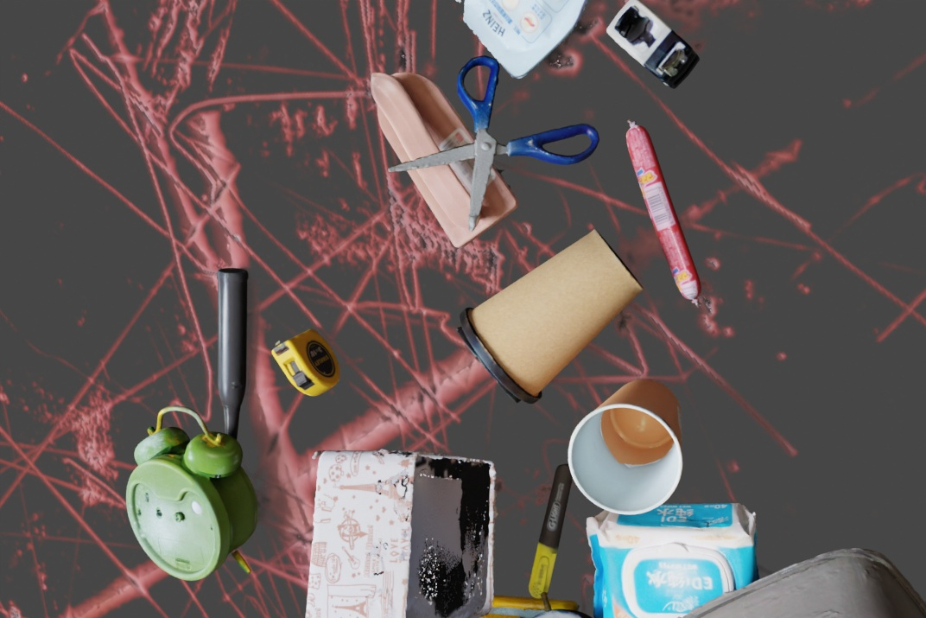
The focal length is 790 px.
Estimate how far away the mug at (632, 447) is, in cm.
59.4
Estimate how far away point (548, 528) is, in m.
0.673
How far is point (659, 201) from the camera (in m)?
0.607
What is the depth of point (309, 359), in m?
0.673
